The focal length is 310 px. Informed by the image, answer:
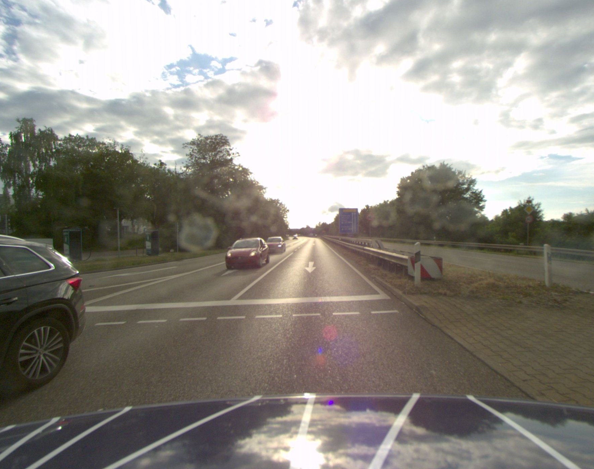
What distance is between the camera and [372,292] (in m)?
8.28

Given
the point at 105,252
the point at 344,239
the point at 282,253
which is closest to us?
the point at 282,253

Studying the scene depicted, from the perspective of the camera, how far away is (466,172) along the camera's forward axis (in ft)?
138

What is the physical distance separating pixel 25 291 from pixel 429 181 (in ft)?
161

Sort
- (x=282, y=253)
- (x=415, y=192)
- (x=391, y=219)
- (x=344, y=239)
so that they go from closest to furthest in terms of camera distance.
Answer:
(x=282, y=253)
(x=344, y=239)
(x=415, y=192)
(x=391, y=219)

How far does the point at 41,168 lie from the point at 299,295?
38.6 m

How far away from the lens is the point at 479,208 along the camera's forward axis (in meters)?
39.4

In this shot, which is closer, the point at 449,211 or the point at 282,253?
the point at 282,253

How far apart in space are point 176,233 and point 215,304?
2772cm

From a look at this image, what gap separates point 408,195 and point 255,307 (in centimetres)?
4800

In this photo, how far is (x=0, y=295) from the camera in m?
3.11

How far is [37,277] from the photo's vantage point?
360cm

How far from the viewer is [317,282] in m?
10.2

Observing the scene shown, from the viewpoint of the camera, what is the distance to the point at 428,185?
4377 cm

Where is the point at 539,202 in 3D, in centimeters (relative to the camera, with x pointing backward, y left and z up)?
(-4039, -3348, 442)

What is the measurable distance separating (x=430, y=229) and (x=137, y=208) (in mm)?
44116

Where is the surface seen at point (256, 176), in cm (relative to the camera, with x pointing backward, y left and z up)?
(-5705, 718, 1060)

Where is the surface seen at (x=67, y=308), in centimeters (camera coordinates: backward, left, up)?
(-379, 271, -88)

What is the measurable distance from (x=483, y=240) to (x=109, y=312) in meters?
54.5

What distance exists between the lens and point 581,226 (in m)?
32.0

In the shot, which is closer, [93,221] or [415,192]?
[93,221]

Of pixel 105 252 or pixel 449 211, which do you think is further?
pixel 449 211

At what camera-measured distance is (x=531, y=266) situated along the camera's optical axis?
1498 centimetres
